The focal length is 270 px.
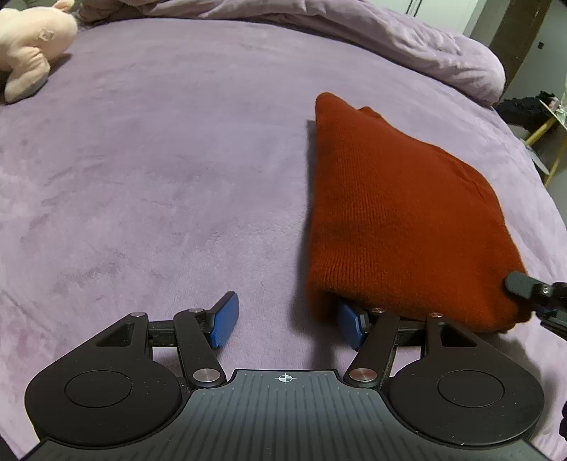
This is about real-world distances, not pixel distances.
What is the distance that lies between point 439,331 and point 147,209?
205mm

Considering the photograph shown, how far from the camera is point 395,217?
6.25 inches

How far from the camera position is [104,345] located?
0.228 feet

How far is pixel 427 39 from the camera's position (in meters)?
0.582

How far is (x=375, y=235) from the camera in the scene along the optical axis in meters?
0.151

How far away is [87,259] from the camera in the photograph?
0.510 ft

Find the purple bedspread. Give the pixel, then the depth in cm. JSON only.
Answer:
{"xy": [160, 160], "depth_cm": 22.1}

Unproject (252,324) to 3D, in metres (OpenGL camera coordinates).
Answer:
(-0.019, -0.055, -0.155)

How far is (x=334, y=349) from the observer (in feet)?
0.504

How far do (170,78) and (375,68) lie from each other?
1.472 feet

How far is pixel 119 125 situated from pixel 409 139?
32.4 cm

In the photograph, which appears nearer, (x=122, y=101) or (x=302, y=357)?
(x=302, y=357)

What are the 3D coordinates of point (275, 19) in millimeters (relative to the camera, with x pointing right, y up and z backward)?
(-26, 643, -600)

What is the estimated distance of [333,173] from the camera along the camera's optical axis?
0.185 meters

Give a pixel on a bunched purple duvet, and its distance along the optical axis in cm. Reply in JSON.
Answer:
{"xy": [354, 39], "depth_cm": 60.7}

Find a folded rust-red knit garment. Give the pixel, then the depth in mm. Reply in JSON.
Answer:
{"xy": [400, 220], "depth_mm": 158}

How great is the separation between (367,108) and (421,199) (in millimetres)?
172

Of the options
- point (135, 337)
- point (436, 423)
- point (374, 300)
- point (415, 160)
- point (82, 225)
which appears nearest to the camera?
point (436, 423)

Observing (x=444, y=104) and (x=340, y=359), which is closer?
(x=340, y=359)

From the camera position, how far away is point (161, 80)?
311 mm
